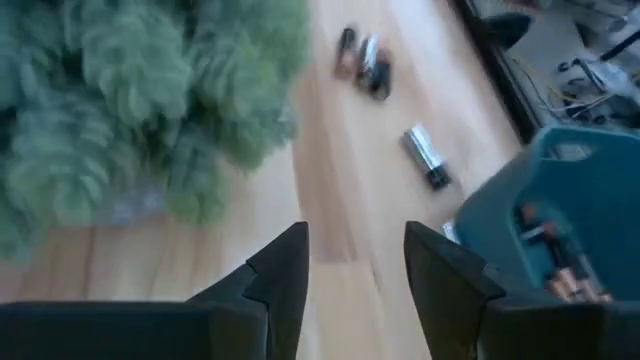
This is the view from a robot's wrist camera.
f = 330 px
Checking: how far is the surface at <565, 101> from my camera right now? (Unit: cm) Tell me briefly.

228.4 cm, roughly.

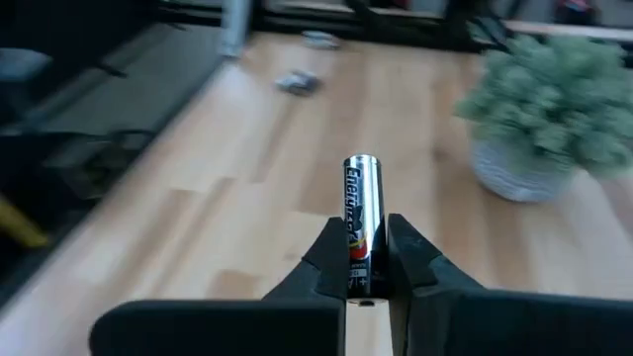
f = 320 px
Checking: how far is the surface at <479, 53> from my camera right now? (Unit: cm) Tell me briefly.

55.4 cm, roughly.

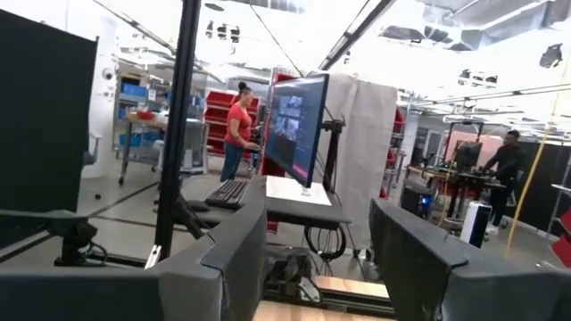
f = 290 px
Checking: how far is the surface at <323, 166> from my camera right now? (Unit: cm) Tell me briefly.

166.9 cm, roughly.

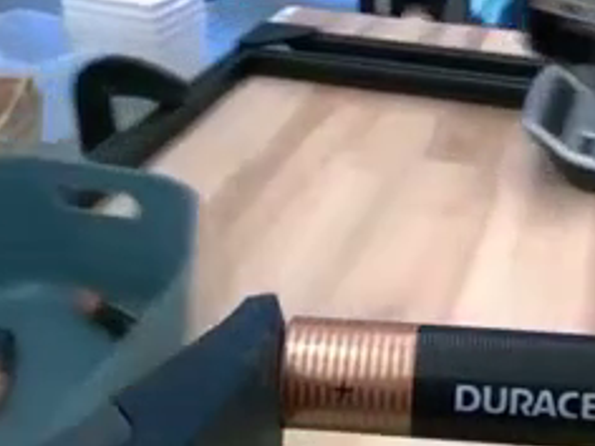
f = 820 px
Checking: how far is the surface at <245, 104> from my camera right now? (Unit: cm) Tell me briefly.

68.6 cm, roughly.

